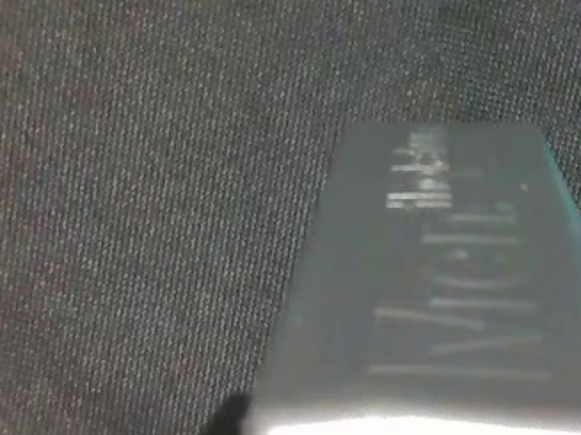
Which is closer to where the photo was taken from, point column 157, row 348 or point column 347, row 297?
point column 347, row 297
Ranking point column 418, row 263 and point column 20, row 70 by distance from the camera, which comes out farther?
point column 20, row 70
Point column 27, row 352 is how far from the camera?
around 0.327 m
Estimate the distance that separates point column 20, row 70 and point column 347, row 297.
around 0.235 m
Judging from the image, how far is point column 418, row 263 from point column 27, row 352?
around 0.237 m
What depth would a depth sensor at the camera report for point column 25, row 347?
around 0.327 m
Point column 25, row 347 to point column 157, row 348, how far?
around 0.038 m
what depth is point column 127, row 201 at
around 0.318 m
